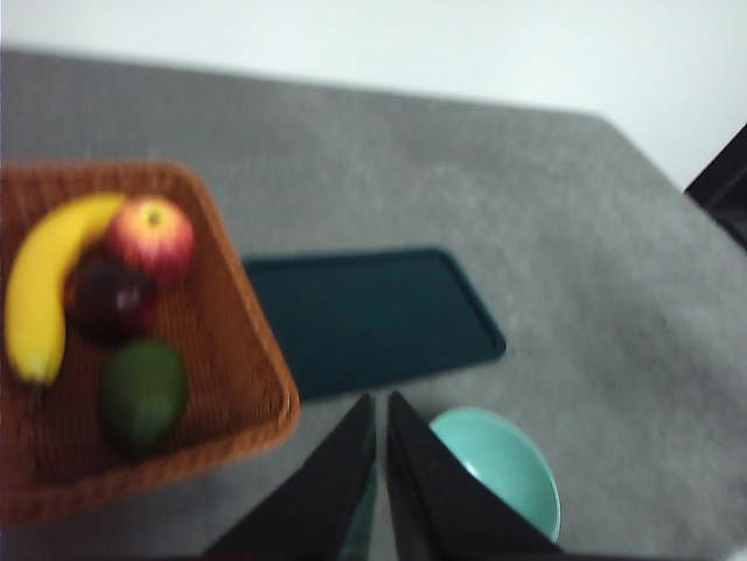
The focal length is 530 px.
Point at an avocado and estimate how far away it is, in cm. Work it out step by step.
Pixel: (144, 392)
Opposite edges: (107, 363), (174, 426)
Size in the image = √((174 - 107)² + (426 - 363)²) = 92 px
Actual size ≈ 6.2 cm
Distance = focal length · actual size / size in the image = 530 · 6.2 / 92 = 35.7 cm
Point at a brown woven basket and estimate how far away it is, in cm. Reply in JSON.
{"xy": [61, 468], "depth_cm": 34.7}
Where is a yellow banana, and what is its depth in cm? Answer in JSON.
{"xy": [71, 228], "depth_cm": 41.9}
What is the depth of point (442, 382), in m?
0.521
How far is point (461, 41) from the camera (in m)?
0.868
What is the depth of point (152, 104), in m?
0.641
